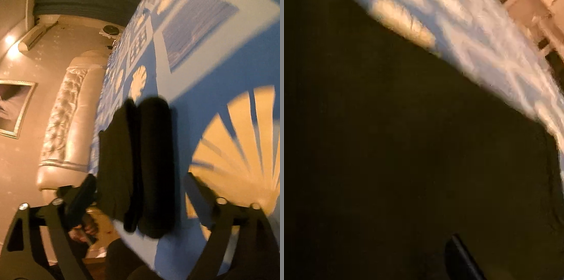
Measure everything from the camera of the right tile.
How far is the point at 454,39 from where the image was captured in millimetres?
498

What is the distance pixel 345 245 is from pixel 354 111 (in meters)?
0.075

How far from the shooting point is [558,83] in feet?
6.717

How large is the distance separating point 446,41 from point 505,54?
298 mm

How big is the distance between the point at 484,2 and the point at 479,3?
0.105 m

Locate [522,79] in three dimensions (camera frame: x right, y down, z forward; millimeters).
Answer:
(232, -138, 693)

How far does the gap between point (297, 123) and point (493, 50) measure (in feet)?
1.908

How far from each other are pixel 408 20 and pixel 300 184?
33.1 centimetres

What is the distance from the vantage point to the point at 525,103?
59.2cm

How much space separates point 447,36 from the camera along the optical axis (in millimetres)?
481

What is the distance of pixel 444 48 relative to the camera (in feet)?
1.423

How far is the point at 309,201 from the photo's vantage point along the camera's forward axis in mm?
128

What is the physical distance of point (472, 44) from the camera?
55.7 centimetres

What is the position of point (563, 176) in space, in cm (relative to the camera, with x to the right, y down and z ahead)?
(26.7, 6.4, 54.5)

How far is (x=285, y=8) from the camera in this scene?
0.587ft

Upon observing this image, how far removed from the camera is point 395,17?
376 mm

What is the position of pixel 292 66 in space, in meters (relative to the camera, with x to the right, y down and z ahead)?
(-0.071, -0.042, 0.160)
